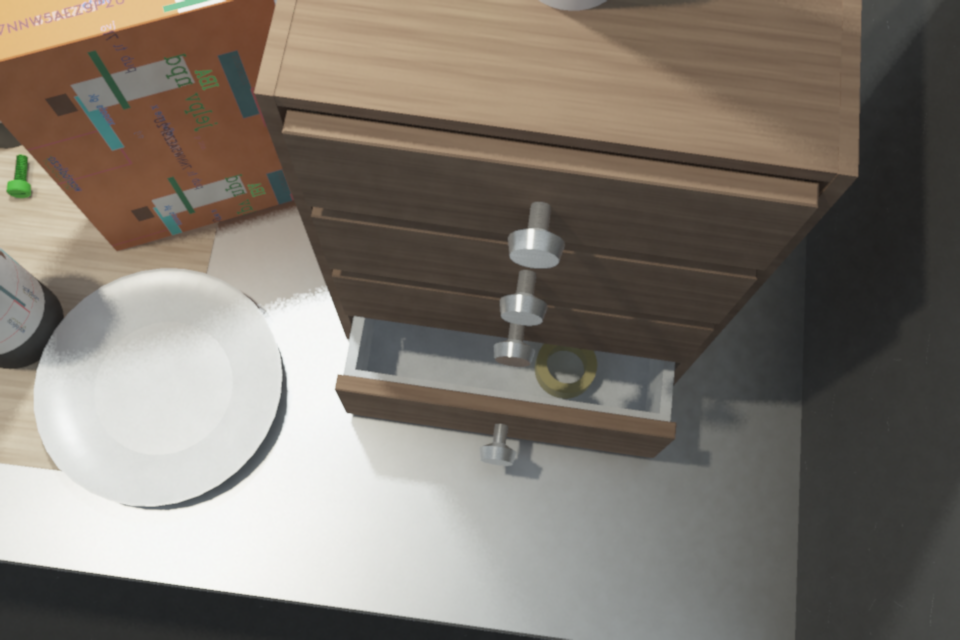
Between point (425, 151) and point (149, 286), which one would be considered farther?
point (149, 286)

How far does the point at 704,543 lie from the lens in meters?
0.743

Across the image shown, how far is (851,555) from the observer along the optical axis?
25.11 inches

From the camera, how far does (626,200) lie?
0.452 meters

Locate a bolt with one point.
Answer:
(19, 180)

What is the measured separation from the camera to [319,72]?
0.433m

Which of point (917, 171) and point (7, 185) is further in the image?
point (7, 185)

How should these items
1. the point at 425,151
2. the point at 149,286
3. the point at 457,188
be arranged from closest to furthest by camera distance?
the point at 425,151, the point at 457,188, the point at 149,286

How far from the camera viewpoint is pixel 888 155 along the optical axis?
2.188ft

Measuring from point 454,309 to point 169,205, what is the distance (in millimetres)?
275

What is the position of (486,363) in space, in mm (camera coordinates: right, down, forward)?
(5, 35, 772)

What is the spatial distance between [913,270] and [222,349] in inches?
20.32

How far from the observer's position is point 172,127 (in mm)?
667

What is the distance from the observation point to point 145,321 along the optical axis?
78.2 centimetres

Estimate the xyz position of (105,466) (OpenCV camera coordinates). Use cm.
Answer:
(-28.9, 11.3, 73.8)

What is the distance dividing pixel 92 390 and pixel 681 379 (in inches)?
18.72

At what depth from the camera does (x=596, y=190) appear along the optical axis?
446 millimetres

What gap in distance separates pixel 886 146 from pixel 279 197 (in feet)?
1.565
